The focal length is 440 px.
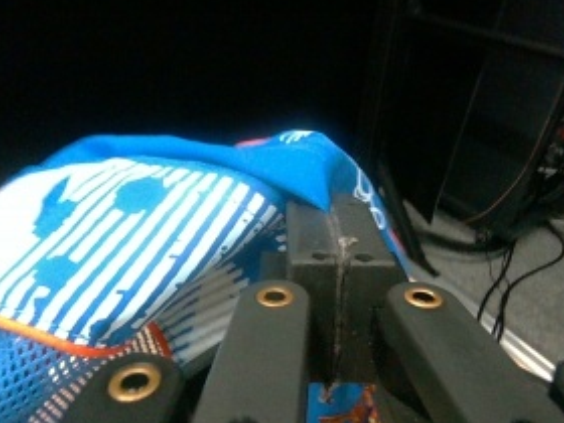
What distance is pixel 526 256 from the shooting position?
1.617 meters

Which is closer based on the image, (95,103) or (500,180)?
(95,103)

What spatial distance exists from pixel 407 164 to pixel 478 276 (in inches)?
18.31

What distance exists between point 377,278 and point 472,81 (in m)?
1.300

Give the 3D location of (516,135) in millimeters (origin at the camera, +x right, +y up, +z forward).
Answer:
(696, 224, 1297)

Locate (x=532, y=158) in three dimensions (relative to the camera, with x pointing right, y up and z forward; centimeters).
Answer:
(73.7, 15.7, 128.6)

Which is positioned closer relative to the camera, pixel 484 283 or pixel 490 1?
pixel 490 1

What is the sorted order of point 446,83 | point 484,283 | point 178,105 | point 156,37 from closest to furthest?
point 156,37 < point 178,105 < point 446,83 < point 484,283

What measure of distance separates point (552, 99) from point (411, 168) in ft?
1.510

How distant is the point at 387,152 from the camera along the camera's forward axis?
1.565 meters

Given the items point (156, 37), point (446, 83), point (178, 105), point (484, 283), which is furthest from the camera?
point (484, 283)

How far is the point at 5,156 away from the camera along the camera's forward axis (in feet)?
3.142

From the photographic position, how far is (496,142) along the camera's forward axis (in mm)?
1359

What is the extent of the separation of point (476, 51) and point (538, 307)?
834mm

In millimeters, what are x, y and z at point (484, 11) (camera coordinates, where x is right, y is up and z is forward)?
(533, 528, 1148)

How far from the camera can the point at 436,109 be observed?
1.344m

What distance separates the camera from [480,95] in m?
1.333

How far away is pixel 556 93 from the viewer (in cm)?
115.7

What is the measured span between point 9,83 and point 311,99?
2.596 ft

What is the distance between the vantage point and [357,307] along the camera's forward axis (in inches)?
3.35

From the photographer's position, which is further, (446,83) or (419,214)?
(419,214)

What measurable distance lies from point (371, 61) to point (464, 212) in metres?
0.643

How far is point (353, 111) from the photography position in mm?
1466
